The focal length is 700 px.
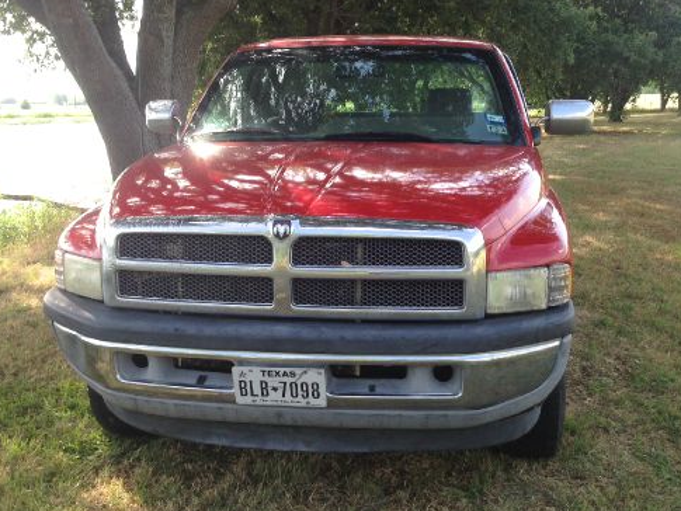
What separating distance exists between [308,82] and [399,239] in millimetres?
1866

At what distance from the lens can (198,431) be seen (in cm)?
272

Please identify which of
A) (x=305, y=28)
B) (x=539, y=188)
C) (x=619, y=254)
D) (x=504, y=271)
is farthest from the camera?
(x=305, y=28)

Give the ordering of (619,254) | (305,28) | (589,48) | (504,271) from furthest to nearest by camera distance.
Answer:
(589,48) > (305,28) > (619,254) > (504,271)

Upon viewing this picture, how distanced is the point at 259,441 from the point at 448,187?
122 cm

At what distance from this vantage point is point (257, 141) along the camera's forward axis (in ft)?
11.9

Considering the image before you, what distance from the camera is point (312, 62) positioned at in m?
4.13

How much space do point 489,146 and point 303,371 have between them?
163 cm

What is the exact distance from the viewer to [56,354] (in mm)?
4314

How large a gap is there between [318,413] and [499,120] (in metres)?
2.01

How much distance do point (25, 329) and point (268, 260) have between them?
117 inches

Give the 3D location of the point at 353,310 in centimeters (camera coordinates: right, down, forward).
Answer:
(4, 20, 248)

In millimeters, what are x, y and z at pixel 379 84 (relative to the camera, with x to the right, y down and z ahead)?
(223, -970, 3958)

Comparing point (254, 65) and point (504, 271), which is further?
point (254, 65)

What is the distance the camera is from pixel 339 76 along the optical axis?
402 centimetres

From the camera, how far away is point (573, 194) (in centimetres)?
1059

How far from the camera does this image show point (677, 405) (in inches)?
146

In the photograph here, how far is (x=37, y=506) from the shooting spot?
2823 mm

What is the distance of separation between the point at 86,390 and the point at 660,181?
10452 mm

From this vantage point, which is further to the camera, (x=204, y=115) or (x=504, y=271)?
(x=204, y=115)

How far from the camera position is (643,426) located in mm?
3508

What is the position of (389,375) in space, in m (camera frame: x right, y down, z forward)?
(0.18, 0.43, 2.55)

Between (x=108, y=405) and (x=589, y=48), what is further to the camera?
(x=589, y=48)
